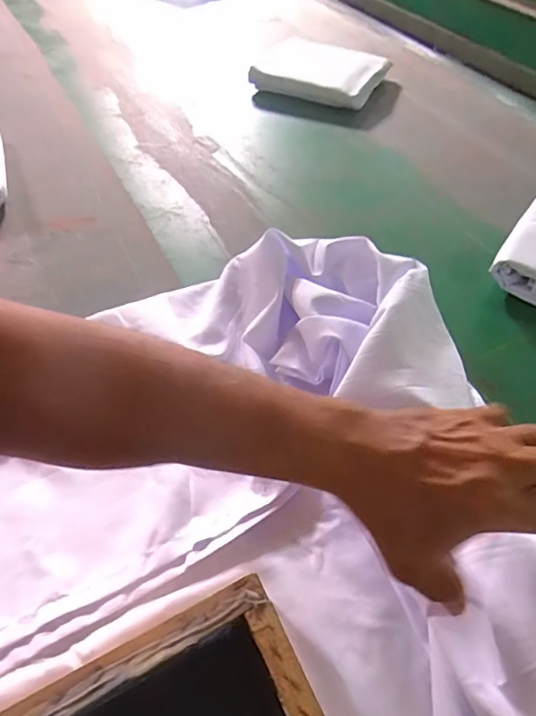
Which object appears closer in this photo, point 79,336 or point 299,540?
point 79,336

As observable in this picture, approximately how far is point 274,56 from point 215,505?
100.1 centimetres

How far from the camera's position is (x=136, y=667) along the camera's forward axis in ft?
1.122

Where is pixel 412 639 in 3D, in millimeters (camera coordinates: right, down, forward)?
(111, 217, 388)

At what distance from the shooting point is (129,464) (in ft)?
0.992

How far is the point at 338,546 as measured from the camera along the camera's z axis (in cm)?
43.6

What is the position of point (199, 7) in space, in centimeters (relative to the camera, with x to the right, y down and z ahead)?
(-19.9, -102.0, 146.6)

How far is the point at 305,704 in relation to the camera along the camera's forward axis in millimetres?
331

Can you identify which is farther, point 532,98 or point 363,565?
point 532,98

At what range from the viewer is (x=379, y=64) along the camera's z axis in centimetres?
100.3

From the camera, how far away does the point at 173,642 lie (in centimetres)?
35.1

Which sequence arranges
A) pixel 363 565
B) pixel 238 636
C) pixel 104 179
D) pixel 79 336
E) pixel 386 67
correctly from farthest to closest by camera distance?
pixel 386 67
pixel 104 179
pixel 363 565
pixel 238 636
pixel 79 336

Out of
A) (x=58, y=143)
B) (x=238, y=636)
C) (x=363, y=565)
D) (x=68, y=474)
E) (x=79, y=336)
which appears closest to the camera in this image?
(x=79, y=336)

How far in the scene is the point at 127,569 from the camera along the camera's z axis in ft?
1.388

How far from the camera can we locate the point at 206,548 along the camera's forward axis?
431 millimetres

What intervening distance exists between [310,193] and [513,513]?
1.978 ft

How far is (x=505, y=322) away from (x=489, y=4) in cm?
186.4

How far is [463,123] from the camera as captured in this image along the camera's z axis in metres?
0.873

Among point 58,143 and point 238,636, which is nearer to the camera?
point 238,636

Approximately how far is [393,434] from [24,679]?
331mm

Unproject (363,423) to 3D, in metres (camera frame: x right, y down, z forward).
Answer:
(0.057, 0.039, 0.300)

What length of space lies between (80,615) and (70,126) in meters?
0.831

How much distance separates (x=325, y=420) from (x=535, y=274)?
0.445 m
